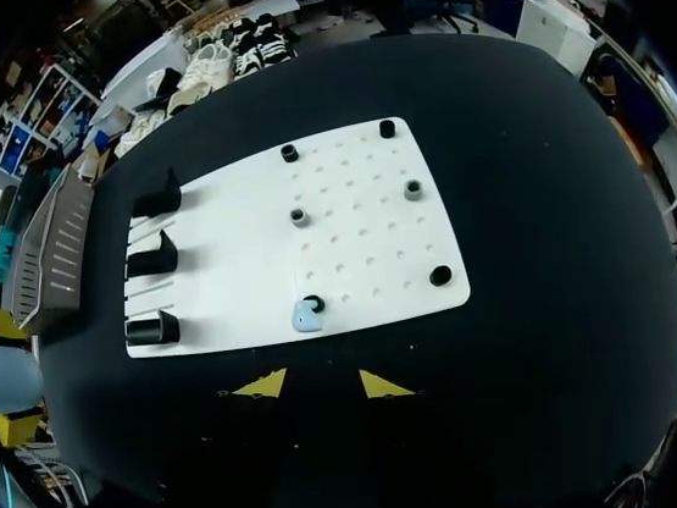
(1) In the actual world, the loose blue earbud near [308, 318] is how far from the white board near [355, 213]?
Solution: 83 millimeters
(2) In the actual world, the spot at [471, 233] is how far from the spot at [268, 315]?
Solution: 152 millimeters
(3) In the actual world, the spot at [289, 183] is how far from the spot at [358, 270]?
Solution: 86 millimeters
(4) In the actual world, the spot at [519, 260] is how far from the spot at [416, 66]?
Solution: 234 millimeters
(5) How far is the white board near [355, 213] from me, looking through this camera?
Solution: 175 millimeters
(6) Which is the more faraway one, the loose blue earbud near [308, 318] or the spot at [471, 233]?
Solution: the spot at [471, 233]
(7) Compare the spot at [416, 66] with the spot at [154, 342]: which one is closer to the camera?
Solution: the spot at [154, 342]
